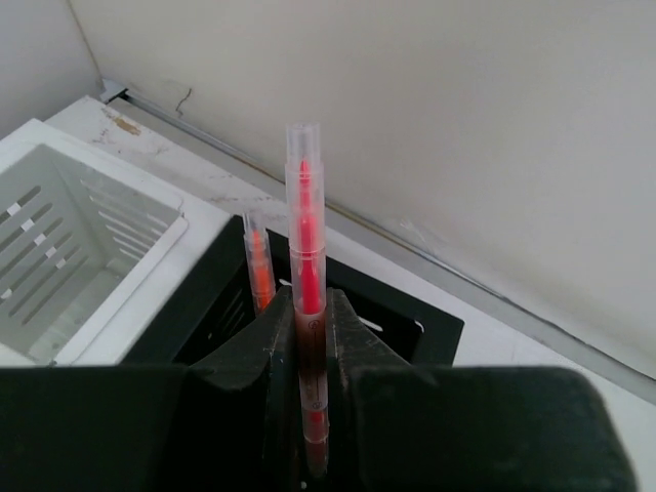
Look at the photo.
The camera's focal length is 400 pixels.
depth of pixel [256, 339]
0.094 m
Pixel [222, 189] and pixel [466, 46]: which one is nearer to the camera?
pixel [466, 46]
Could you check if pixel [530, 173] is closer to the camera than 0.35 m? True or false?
true
